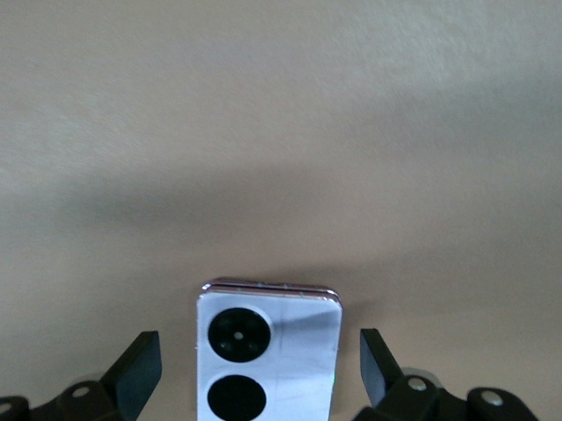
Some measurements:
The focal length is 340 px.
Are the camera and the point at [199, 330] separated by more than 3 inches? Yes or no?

Yes

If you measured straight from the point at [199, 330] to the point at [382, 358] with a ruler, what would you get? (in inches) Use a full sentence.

The point at [199, 330] and the point at [382, 358] sit about 3.4 inches from each other.

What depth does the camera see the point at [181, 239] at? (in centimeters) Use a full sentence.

The point at [181, 239] has a depth from the camera of 17.3 centimeters.

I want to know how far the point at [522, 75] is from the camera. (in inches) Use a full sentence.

From the lens, the point at [522, 75] is about 6.0 inches away.

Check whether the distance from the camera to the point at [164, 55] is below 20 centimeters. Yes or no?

Yes

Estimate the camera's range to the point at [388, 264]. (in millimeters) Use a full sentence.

The camera sees the point at [388, 264] at a depth of 175 millimeters.

